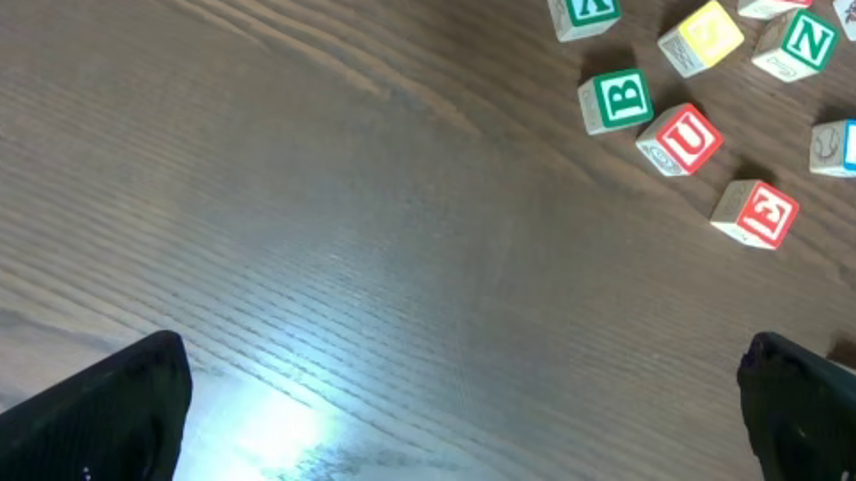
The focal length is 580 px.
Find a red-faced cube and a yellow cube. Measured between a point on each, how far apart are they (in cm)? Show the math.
Red-faced cube: pixel (679, 142), depth ≈ 32.3 cm
Yellow cube: pixel (707, 36), depth ≈ 32.9 cm
Difference across the image ≈ 6.4 cm
Depth difference = 32.9 - 32.3 = 0.6 cm
Straight-line distance = √(difference across the image² + depth difference²) = √(6.4² + 0.6²) = 6.4 cm
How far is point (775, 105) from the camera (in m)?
0.36
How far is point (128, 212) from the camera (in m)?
0.32
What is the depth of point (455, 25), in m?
0.35
